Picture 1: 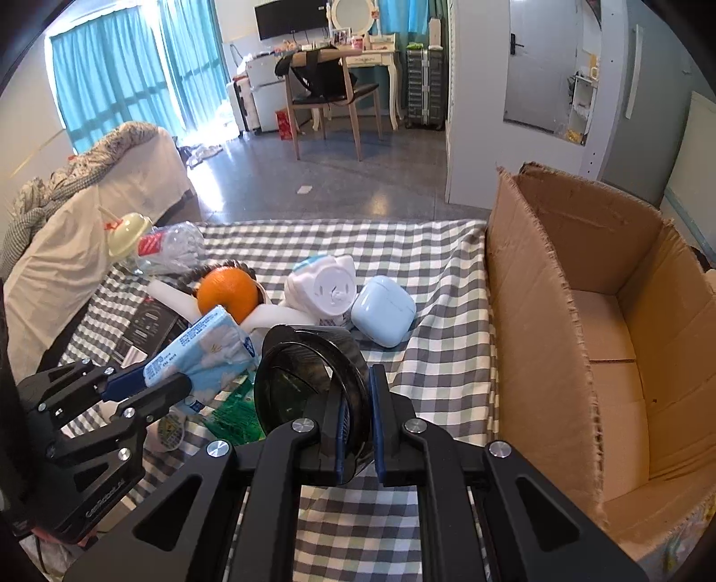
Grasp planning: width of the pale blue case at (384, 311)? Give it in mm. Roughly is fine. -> 49 mm.
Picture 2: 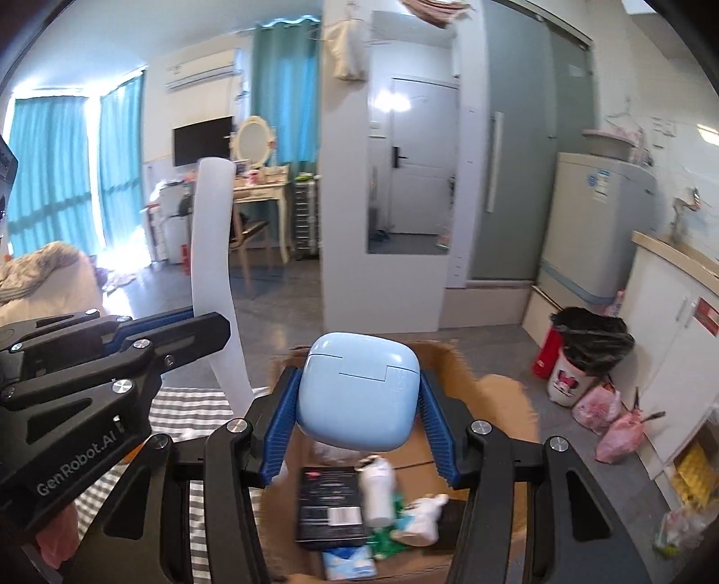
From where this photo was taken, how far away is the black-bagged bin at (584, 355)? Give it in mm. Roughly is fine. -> 787 mm.
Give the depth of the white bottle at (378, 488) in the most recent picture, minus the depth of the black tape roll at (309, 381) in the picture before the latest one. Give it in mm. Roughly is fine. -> 165 mm.
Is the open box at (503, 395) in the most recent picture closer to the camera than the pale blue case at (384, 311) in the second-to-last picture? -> No.
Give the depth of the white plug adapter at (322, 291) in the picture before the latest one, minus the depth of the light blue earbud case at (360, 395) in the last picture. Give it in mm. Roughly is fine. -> 98 mm.
